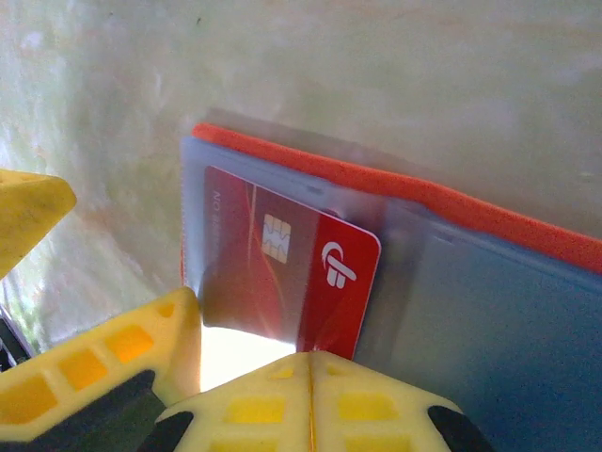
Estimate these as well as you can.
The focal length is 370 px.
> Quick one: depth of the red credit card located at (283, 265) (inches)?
3.8 inches
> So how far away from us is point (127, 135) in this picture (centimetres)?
14.4 centimetres
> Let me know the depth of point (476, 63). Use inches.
2.6 inches
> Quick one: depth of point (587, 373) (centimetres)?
6.2 centimetres
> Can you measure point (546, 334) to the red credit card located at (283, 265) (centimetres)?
5.8 centimetres
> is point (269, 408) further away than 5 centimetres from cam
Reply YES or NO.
YES
